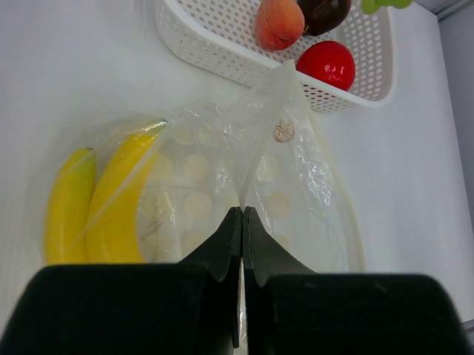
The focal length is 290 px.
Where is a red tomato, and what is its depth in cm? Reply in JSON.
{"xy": [328, 62], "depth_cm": 37.2}
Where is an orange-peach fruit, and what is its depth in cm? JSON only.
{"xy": [280, 18], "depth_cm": 36.4}
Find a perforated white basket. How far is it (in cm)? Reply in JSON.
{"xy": [208, 32], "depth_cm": 26.8}
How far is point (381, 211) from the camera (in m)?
0.476
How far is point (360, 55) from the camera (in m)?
0.458
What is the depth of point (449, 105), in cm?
65.9
